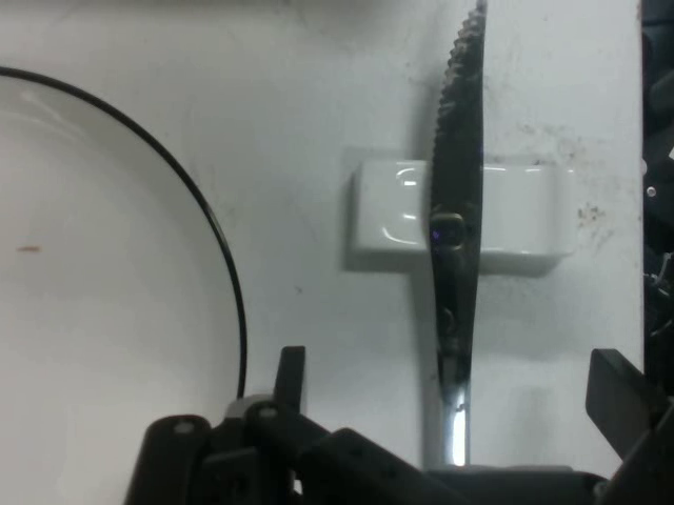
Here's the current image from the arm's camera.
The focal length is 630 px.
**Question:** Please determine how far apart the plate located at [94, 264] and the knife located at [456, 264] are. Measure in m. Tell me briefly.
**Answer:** ~0.119 meters

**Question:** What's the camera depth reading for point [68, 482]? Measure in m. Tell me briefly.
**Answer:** About 0.208 meters from the camera.

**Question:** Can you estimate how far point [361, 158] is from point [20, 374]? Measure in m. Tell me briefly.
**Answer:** ~0.134 meters

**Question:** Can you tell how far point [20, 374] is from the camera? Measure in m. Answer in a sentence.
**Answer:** It's about 0.211 meters away.

